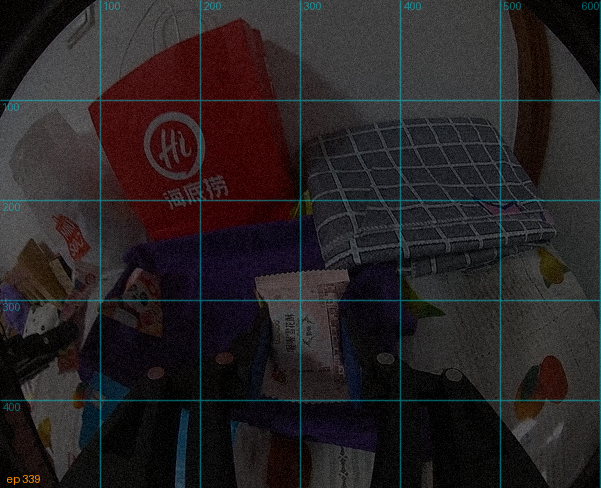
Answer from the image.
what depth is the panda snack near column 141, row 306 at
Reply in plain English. In camera coordinates, the panda snack near column 141, row 306 has a depth of 8.2 in.
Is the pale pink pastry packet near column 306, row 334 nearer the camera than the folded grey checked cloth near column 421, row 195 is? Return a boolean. True
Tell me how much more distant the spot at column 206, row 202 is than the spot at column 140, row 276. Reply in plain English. The spot at column 206, row 202 sits deeper in the scene than the spot at column 140, row 276, by 1.7 in.
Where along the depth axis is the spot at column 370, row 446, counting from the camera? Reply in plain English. Seen from the camera, the spot at column 370, row 446 lies at a depth of 4.3 in.
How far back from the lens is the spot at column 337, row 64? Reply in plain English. From where the picture was taken, the spot at column 337, row 64 is about 9.4 in away.
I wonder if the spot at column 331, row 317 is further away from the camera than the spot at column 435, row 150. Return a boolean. False
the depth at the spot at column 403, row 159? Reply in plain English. The spot at column 403, row 159 has a depth from the camera of 10.6 in.
